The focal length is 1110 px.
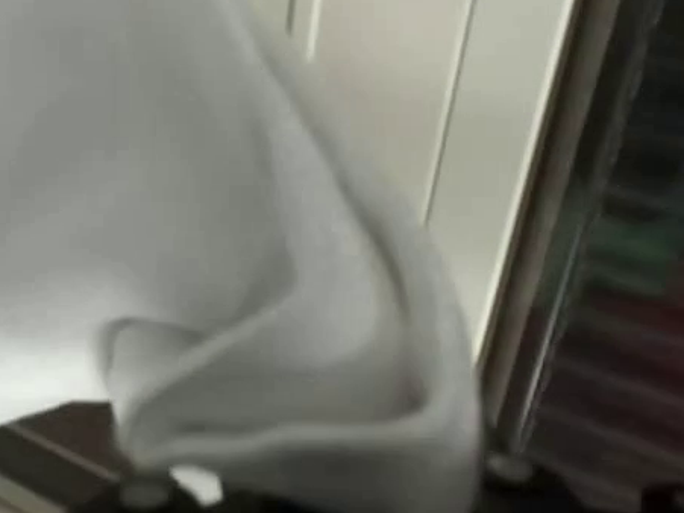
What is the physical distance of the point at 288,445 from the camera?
0.131 meters

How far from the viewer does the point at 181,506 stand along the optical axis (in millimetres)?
116

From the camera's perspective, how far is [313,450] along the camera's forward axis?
12.9cm

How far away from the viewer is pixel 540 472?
13.5 centimetres

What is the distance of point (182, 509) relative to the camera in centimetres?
11.6

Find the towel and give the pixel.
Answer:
(72,158)

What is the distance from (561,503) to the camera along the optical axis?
0.130 m

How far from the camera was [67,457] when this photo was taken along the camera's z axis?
0.320 metres
